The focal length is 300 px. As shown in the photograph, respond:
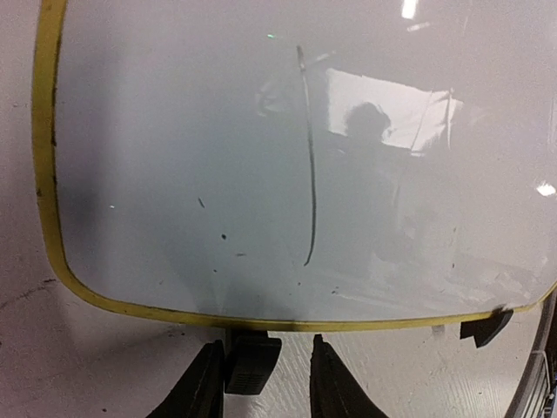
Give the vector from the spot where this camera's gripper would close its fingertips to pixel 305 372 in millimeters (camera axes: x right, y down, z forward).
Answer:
(15, 25, 26)

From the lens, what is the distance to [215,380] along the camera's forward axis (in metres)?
0.08

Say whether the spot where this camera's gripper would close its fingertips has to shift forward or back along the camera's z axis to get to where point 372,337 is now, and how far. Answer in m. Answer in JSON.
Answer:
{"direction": "forward", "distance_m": 0.049}

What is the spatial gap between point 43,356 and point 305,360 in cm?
11.0

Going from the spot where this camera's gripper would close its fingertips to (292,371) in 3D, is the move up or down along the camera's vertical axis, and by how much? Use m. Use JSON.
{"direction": "down", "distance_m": 0.023}

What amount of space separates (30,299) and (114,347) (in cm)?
3.7

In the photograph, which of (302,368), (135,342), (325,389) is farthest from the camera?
(302,368)

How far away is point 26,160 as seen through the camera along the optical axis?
3.65 inches

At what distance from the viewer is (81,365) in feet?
0.27

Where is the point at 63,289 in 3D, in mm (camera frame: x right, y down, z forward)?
(-76, 32, 87)

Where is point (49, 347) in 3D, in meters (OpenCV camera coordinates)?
(-0.080, 0.052, 0.077)

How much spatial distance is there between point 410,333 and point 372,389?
44mm

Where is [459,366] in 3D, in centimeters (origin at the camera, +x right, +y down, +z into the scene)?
(14.3, 12.4, 17.0)

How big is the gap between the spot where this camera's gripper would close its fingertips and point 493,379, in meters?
0.26

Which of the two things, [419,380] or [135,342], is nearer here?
[135,342]

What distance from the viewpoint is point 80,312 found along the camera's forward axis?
0.289 feet

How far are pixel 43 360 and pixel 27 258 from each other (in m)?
0.04

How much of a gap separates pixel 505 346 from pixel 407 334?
7.21 inches

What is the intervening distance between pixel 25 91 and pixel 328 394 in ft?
0.56

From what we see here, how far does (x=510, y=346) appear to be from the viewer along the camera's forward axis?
22.2 centimetres

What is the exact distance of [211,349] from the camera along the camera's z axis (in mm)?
85

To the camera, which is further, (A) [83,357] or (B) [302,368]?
(B) [302,368]

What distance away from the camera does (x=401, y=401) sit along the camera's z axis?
13.8cm

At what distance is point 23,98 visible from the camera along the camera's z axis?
98 mm

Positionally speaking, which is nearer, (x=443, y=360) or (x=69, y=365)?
(x=69, y=365)

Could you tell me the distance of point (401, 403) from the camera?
0.450 ft

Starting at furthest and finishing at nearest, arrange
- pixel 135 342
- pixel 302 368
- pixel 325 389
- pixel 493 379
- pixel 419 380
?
pixel 493 379, pixel 419 380, pixel 302 368, pixel 135 342, pixel 325 389
